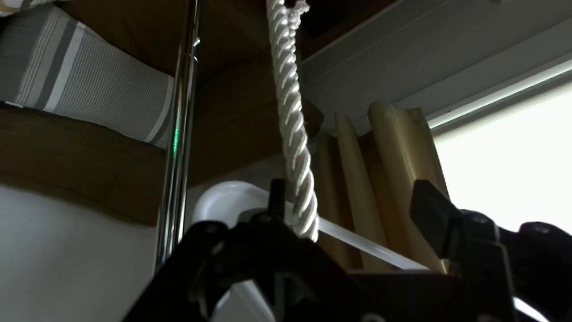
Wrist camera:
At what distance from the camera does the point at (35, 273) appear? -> Relative to the camera, the point at (35, 273) sits at a depth of 1.117 m.
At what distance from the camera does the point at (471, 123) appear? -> Relative to the camera, the point at (471, 123) sits at a depth of 1.131 m.
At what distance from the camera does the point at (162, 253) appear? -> Relative to the camera, the point at (162, 253) sits at a depth of 0.297 m.
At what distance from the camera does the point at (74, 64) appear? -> Relative to the camera, the point at (74, 64) sits at a depth of 1.007 m.
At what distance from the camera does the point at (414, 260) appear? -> Relative to the camera, the point at (414, 260) sits at a depth of 0.927 m.
